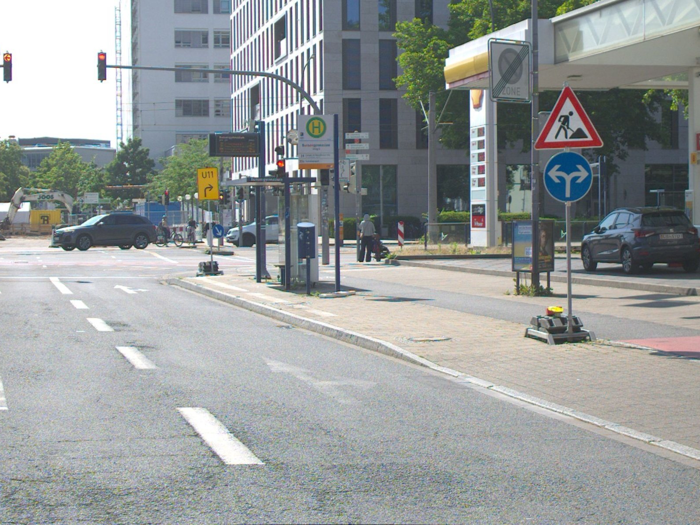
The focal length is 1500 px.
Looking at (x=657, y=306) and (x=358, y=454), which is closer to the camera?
(x=358, y=454)

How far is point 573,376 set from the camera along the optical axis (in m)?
14.9

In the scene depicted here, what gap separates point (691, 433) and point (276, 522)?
14.8ft

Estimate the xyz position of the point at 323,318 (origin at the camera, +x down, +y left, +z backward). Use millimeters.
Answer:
(860, 415, -23058)

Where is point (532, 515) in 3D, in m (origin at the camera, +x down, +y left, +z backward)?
(1.35, -0.98, -8.08)

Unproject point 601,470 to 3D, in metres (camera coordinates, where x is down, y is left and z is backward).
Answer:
(1.33, -1.61, -9.65)

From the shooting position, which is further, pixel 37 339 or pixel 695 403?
pixel 37 339

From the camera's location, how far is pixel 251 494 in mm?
8605

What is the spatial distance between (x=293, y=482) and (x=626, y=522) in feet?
6.83

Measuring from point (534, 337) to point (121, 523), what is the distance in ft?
38.0

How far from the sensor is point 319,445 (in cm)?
1058

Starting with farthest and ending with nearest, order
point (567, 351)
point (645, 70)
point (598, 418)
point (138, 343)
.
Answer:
point (645, 70), point (138, 343), point (567, 351), point (598, 418)

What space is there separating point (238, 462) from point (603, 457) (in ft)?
8.15

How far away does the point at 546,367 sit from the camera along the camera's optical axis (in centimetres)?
1580

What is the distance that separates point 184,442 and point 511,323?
35.8ft

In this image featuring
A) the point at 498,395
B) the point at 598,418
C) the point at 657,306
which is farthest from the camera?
the point at 657,306

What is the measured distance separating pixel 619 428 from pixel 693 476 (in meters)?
1.96

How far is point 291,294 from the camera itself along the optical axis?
99.1 ft

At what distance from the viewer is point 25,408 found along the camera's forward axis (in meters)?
12.3

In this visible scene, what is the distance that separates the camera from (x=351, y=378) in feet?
50.0

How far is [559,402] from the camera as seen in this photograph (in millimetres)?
13173

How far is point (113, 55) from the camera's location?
4506cm

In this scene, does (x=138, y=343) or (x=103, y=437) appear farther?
(x=138, y=343)
